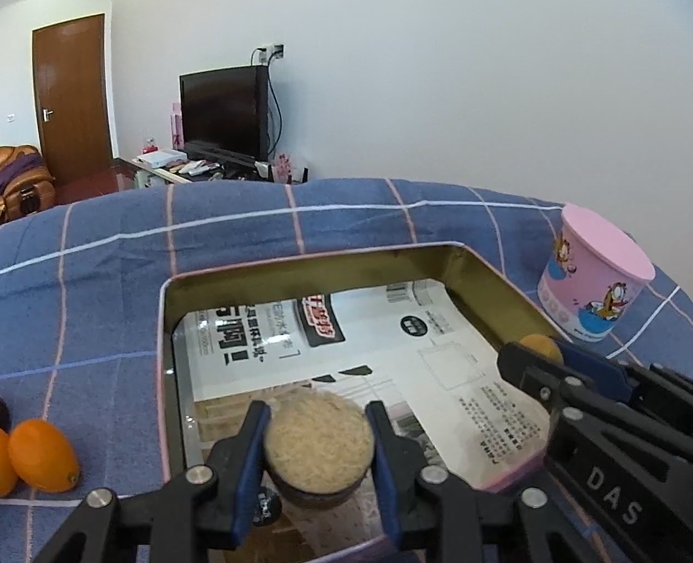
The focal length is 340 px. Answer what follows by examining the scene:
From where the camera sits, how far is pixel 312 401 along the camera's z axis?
97 millimetres

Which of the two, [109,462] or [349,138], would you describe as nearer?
[109,462]

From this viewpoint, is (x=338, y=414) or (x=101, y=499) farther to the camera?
(x=338, y=414)

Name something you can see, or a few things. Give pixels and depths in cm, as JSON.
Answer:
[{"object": "cut fruit", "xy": [317, 448], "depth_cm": 8.8}, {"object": "empty tin", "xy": [484, 301], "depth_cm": 22.4}]

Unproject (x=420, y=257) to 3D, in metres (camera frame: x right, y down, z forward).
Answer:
(0.052, -0.018, 0.235)

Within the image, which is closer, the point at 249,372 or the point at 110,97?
the point at 249,372

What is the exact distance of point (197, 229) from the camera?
0.219m

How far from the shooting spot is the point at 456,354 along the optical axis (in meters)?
0.205

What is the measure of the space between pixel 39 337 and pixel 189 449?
0.150 metres

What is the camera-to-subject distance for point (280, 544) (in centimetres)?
10.2

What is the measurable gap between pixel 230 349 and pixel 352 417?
11.1 cm

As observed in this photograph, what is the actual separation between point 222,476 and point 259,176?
139.6 centimetres

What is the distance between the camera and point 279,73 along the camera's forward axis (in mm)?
1313

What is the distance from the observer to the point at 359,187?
27.0cm

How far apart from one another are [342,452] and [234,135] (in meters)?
1.633

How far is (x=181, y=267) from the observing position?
0.210 metres

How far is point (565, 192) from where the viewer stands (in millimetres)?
803

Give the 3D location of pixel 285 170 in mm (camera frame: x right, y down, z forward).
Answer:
(-239, -460, 1320)
